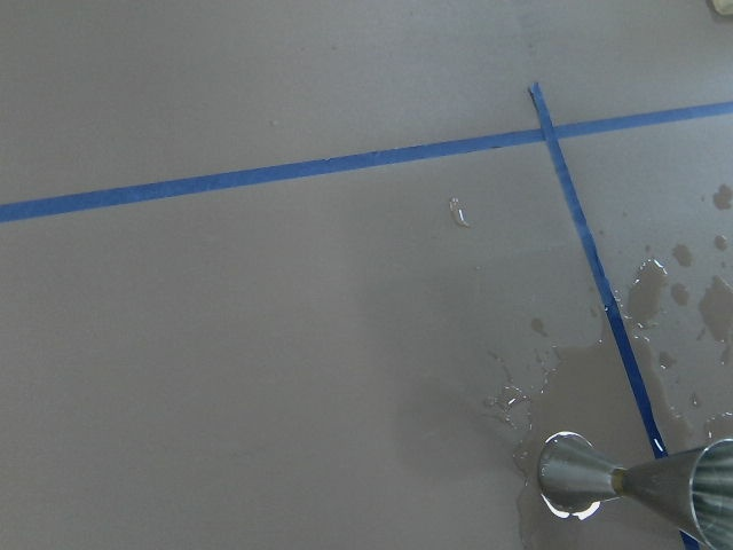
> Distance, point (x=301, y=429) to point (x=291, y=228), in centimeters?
around 11.6 cm
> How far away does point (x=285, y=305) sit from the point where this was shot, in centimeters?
around 30.8 cm
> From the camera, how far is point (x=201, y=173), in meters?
around 0.313 m
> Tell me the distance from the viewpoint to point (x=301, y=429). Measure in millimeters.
around 295 mm
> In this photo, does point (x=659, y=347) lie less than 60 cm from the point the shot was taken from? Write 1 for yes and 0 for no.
1
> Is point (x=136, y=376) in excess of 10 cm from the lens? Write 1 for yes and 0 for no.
1
